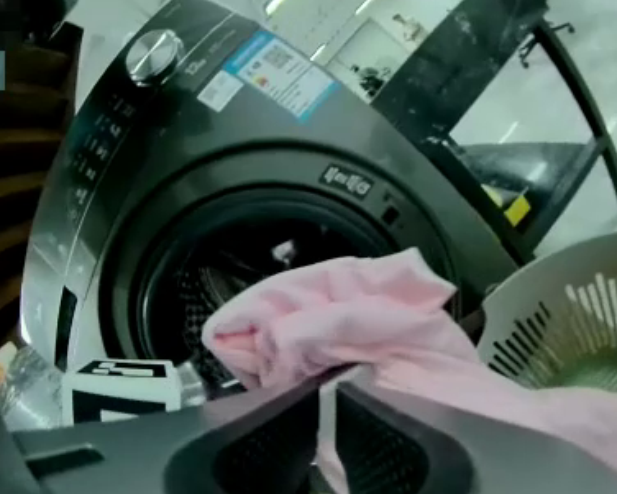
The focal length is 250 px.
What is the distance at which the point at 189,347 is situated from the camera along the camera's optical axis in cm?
38.8

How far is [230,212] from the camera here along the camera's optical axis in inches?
10.57

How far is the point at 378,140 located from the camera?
10.17 inches

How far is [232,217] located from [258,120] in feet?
0.346

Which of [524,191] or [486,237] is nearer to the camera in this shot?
[486,237]

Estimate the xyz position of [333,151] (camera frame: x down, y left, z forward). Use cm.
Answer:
(-10.1, -2.6, 25.4)

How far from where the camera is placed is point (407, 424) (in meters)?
0.062

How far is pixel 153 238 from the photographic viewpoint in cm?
26.2

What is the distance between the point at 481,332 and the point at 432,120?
359 mm

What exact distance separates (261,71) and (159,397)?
0.288 metres

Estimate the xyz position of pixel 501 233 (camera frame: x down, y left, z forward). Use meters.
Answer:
(-0.035, -0.426, 0.459)

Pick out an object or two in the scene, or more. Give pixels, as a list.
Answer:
- dark washing machine (105, 164)

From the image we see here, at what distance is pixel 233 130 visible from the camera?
9.39 inches

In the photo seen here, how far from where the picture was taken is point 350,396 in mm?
88

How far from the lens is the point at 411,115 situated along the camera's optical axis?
38.6cm

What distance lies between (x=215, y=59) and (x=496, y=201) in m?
0.734

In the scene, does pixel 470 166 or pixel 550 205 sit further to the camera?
pixel 470 166

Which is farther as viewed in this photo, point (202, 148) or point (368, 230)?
point (368, 230)
